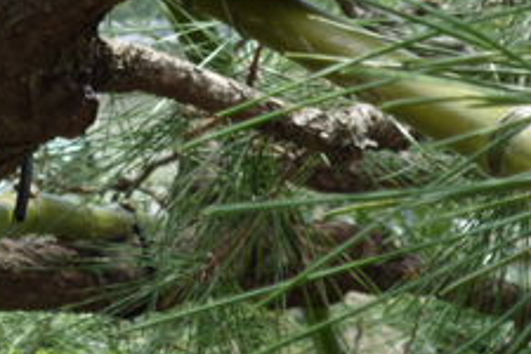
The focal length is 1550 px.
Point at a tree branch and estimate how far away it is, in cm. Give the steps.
Position in the image: (232, 93)
Edges: (95, 60), (402, 147)
Size in pixels = √((402 − 95)² + (147 − 60)²) = 319 px
True size ≈ 27.1 cm
Distance from the camera = focal length × true size / size in pixels = 1550 × 27.1 / 319 = 131.7 cm
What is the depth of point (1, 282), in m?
1.54
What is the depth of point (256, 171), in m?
1.46
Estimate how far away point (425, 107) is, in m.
1.08
